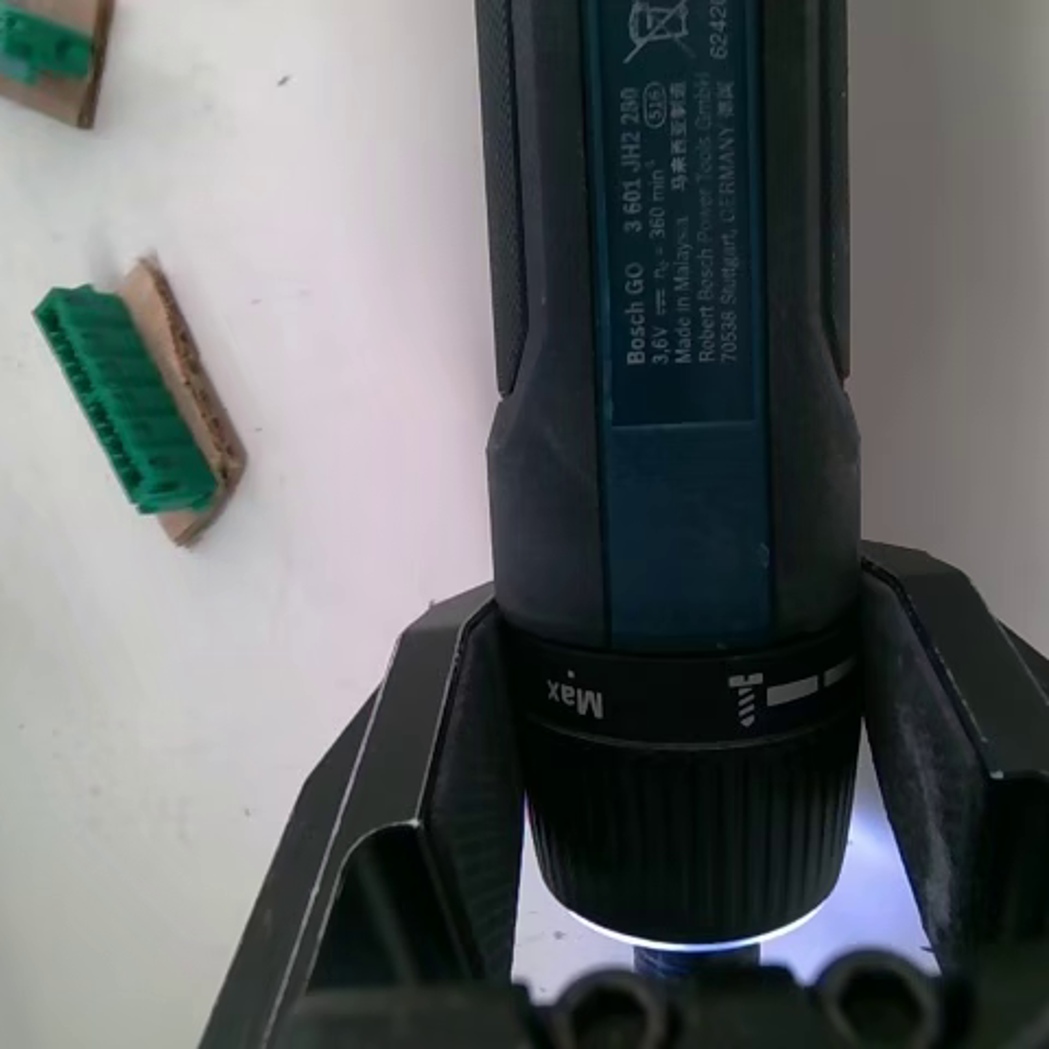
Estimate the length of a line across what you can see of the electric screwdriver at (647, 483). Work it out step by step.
Physical size ≈ 3.5 cm
Edge pixels: (491, 487), (858, 478)
Size in the image = √((858 - 491)² + (487 - 478)²) = 367 px
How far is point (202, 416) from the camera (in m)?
0.174
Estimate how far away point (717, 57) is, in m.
0.068
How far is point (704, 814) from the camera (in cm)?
8.2
